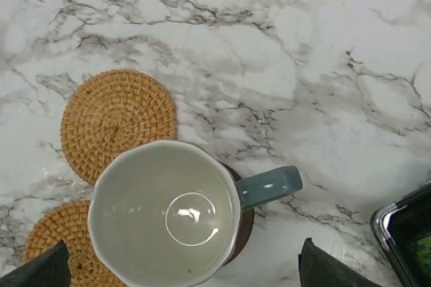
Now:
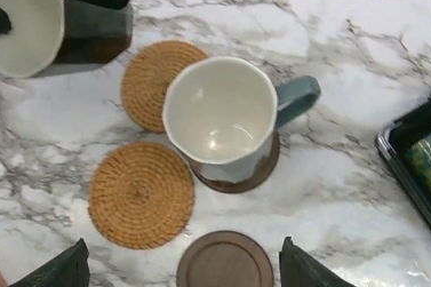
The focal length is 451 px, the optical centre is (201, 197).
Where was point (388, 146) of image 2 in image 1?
[386, 236]
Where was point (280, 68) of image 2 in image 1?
[259, 112]
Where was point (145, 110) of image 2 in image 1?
[90, 160]
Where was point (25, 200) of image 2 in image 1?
out of view
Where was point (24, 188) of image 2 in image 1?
out of view
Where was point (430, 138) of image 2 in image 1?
out of view
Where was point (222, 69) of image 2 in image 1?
[169, 154]
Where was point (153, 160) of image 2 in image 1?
hidden
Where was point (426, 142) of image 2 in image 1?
out of view
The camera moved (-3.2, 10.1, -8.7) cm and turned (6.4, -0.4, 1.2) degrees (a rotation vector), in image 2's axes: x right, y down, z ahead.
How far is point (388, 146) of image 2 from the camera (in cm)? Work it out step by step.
In image 1: (386, 236)
Lens distortion: small
Without the rotation = (386, 236) rotated by (-6.4, 0.4, -1.2) degrees = (394, 284)
Parallax in y = 284 - 146 = 138 px
Pixels from centre = 284 - 197 = 87 px
Depth = (focal length * move down - pixels from centre * move ahead) / parallax = (451 * 10.1 - 87 * (-8.7)) / 138 = (4555.1 - (-756.9)) / 138 = 5312 / 138 = 38.5 cm
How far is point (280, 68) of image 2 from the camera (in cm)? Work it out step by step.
In image 1: (259, 112)
Lens distortion: small
Without the rotation = (259, 112) rotated by (-6.4, 0.4, -1.2) degrees = (260, 162)
Parallax in y = 162 - 68 = 94 px
Pixels from centre = 162 - 197 = -35 px
Depth = (focal length * move down - pixels from centre * move ahead) / parallax = (451 * 10.1 - (-35) * (-8.7)) / 94 = (4555.1 - 304.5) / 94 = 4250.6 / 94 = 45.2 cm
